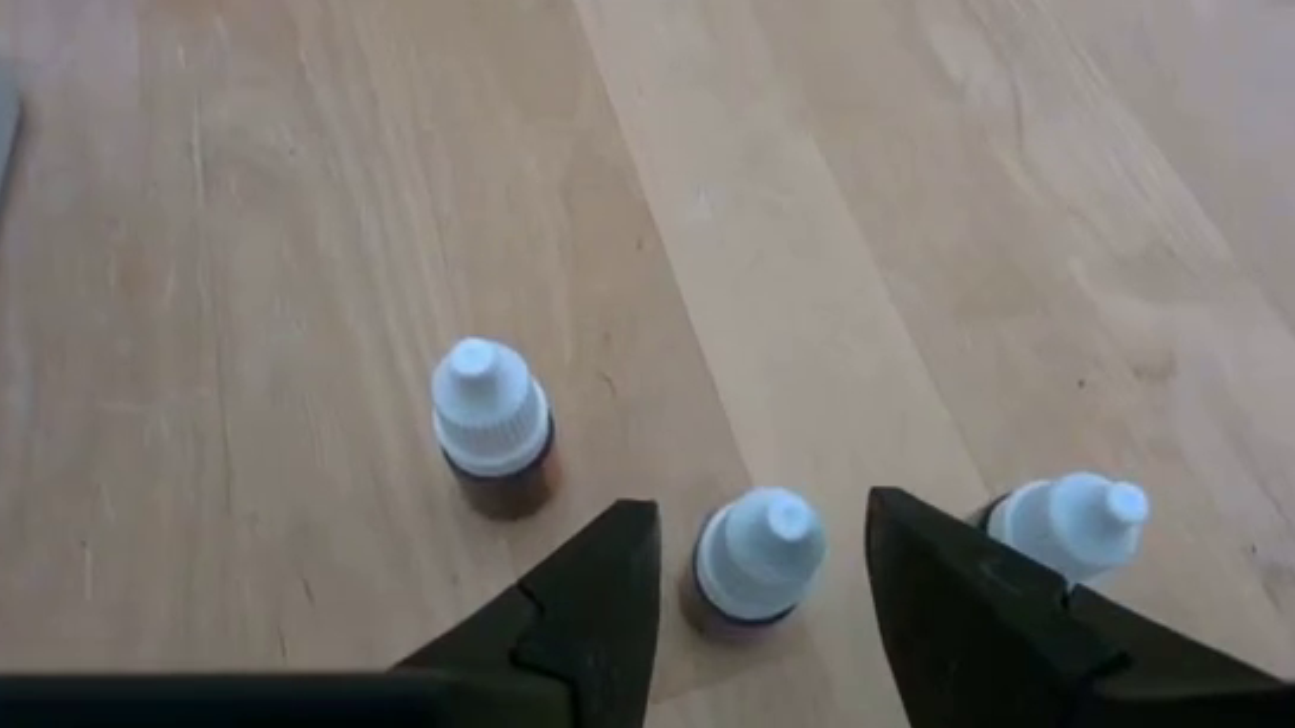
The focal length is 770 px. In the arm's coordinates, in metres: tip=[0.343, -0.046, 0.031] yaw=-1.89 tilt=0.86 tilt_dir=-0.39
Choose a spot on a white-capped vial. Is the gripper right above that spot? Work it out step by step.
White-capped vial: at (760, 551)
Spot straight below the gripper: (765, 520)
Error right in the picture ≈ -0.001 m
Error up in the picture ≈ -0.006 m
Picture right, in the arm's axes = (cos(yaw), sin(yaw)) = (cos(-1.89), sin(-1.89)) = (-0.314, -0.949)
Picture up, in the arm's axes = (-sin(yaw), cos(yaw)) = (0.949, -0.314)
Move = error right × picture right + error up × picture up = -0.001 × (-0.314, -0.949) + (-0.006) × (0.949, -0.314) = (-0.005, 0.003) m
Goal = tip + move = (0.343, -0.046) + (-0.005, 0.003) = (0.338, -0.043) m
Length of the move = √((-0.005)² + 0.003²) = 0.006 m
Lined up (within 0.02 m)? 0.006 < 0.02, so yes
